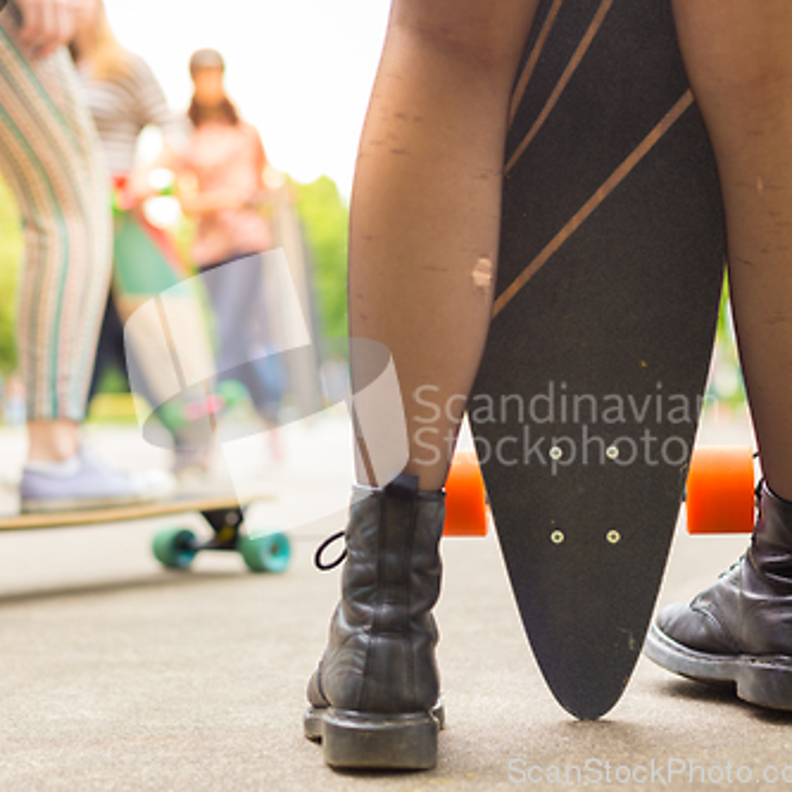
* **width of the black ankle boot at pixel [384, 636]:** 0.3 ft
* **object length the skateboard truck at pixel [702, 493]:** 0.9 ft
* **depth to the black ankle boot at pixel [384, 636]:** 4.3 ft
